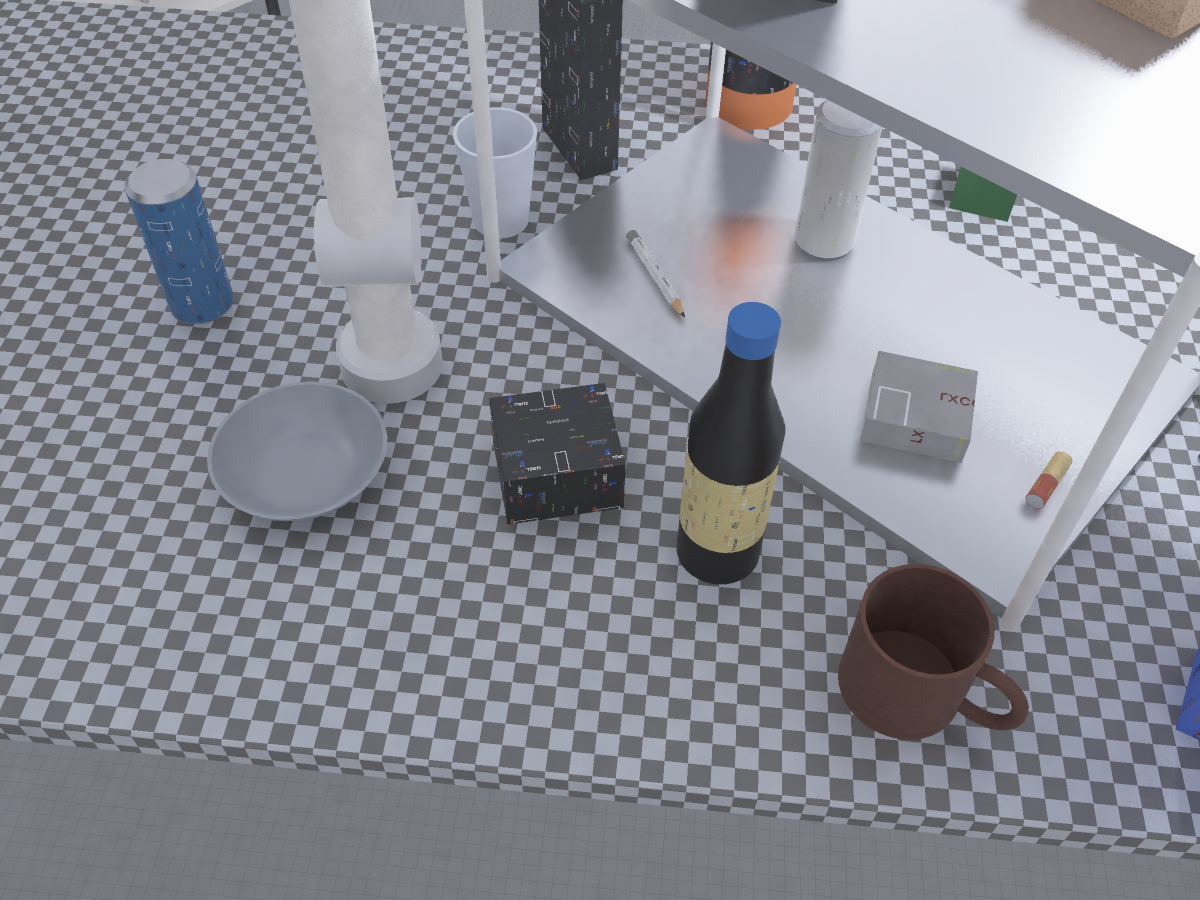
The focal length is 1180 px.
Which is the more faraway one, the spot at pixel 329,290 or the spot at pixel 1038,482? Tell me briefly.
Answer: I think the spot at pixel 329,290.
Give the depth of the cup at 507,168 relative to the camera. Tell me briefly.
Answer: Close to 99.0 centimeters.
At what distance from the camera does the box at 920,406 appear? Tell me briefly.
Answer: I'd say 88.4 centimeters.
Need the closer of the spot at pixel 153,141 and the mug at 924,640 to the camera. Tell me briefly.
Answer: Should be the mug at 924,640.
Find the distance between the can at 180,240 and the camera. Tell me briefly.
Answer: The camera is 91.4 centimeters from the can at 180,240.
Give the depth of the spot at pixel 693,146 relative to the camera. Tell me briefly.
Answer: Roughly 112.3 centimeters.
Work out which of the spot at pixel 960,614 and the spot at pixel 1047,411 is closer to the camera. Tell me briefly.
Answer: It looks like the spot at pixel 960,614 is nearer.
What's the as-the-crow-flies distance from the spot at pixel 1038,482 to the can at 180,240? Tell me briefly.
Answer: Somewhere around 67.1 centimeters.
